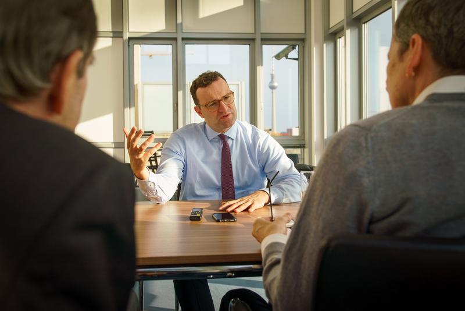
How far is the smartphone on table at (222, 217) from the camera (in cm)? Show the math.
Opposite edges: (212, 217), (235, 216)
Real size ≈ 9.4 cm
Size in the image = √((235 − 212)² + (217 − 216)²) = 23 px
Focal length ≈ 390 px
Distance from the camera = focal length × real size ÷ size in the image = 390 × 9.4 ÷ 23 = 159.4 cm
